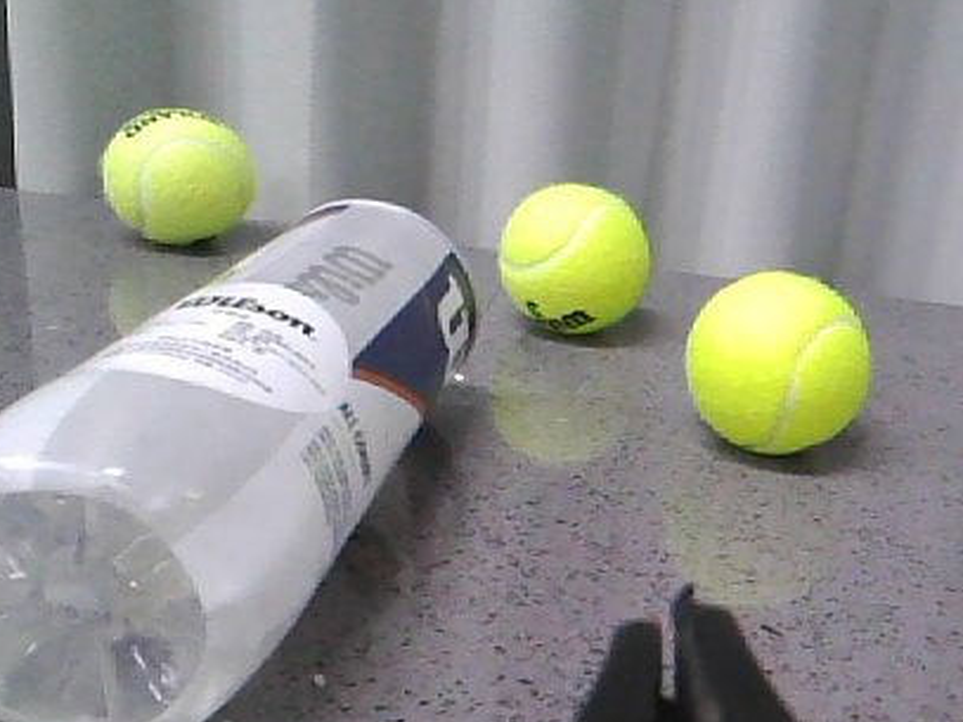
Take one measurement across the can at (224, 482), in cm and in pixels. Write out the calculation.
True size ≈ 6.9 cm
Opposite edges: (98, 356), (320, 578)
Size in the image = √((320 - 98)² + (578 - 356)²) = 314 px
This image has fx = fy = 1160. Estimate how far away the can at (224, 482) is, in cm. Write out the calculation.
Depth = focal length × true size / size in the image = 1160 × 6.9 / 314 = 25.5 cm
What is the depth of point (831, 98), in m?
0.643
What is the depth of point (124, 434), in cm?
23.3
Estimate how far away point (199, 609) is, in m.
0.227
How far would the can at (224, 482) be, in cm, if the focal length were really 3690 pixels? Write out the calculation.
Depth = focal length × true size / size in the image = 3690 × 6.9 / 314 = 81.1 cm
